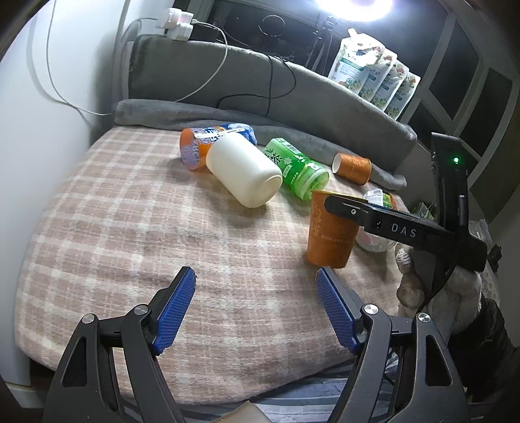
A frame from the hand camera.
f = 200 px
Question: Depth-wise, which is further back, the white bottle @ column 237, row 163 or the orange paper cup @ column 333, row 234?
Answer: The white bottle

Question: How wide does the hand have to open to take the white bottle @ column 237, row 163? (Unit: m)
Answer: About 0.067 m

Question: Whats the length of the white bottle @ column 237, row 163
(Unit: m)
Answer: About 0.109 m

